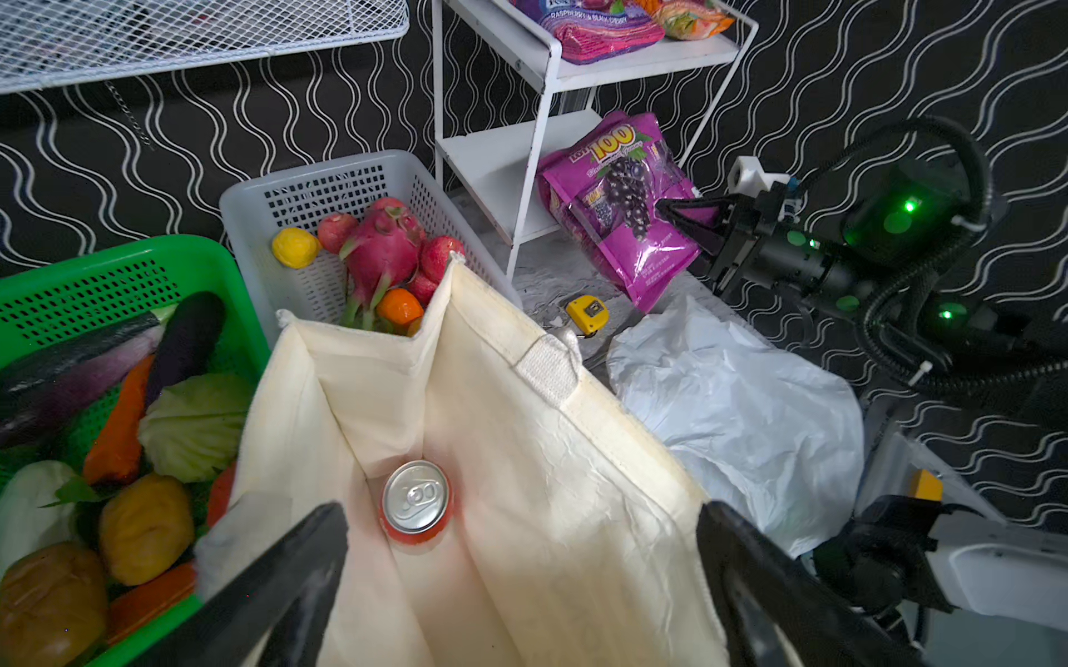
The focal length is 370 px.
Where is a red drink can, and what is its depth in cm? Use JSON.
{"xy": [415, 499], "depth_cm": 31.8}
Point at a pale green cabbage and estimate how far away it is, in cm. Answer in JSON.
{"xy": [193, 424], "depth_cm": 34.2}
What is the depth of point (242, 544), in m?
0.14
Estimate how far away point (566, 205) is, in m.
0.37
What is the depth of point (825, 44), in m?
0.47
